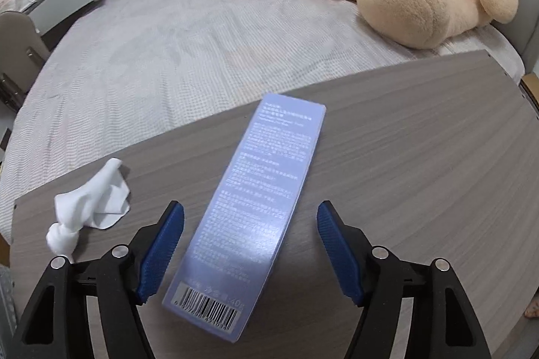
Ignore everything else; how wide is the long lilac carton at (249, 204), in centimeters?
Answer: 4 cm
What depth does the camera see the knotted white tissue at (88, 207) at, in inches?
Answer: 6 in
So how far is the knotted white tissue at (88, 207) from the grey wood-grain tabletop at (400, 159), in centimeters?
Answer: 24 cm
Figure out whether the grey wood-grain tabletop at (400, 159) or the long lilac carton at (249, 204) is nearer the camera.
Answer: the long lilac carton
